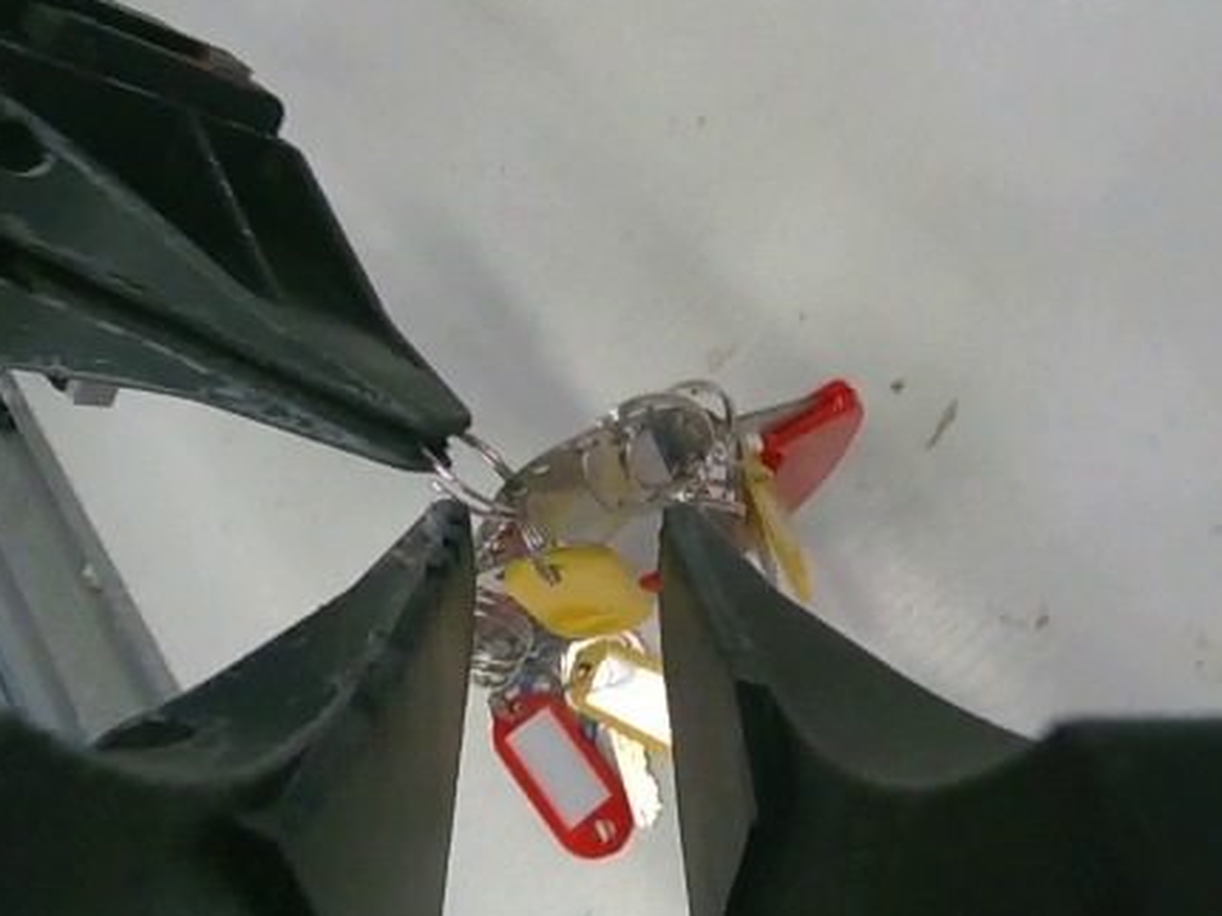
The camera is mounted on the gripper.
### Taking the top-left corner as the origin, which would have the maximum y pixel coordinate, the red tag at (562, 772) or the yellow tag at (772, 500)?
The red tag.

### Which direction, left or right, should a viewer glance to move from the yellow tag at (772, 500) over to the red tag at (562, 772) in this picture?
Left.

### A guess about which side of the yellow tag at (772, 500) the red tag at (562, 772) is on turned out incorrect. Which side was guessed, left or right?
Right.

